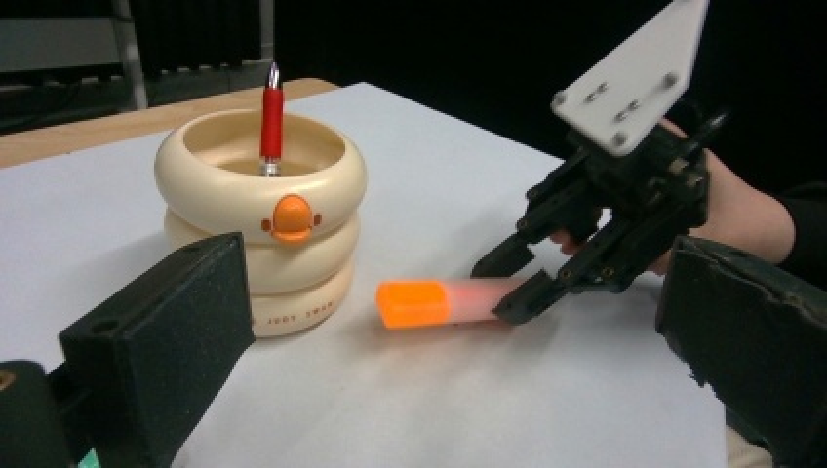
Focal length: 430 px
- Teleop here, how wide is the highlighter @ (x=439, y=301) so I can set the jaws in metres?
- 0.024 m
